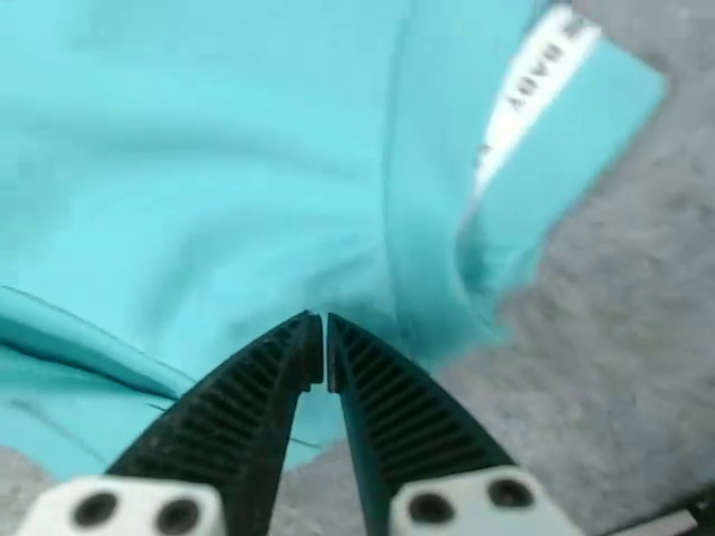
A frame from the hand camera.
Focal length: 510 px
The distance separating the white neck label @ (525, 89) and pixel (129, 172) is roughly 100 millimeters.
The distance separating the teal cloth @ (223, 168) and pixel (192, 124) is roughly 13 millimeters.
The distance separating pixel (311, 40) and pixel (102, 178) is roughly 64 millimeters.
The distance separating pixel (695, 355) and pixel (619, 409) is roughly 28 millimeters.
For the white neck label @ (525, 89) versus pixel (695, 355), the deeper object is pixel (695, 355).
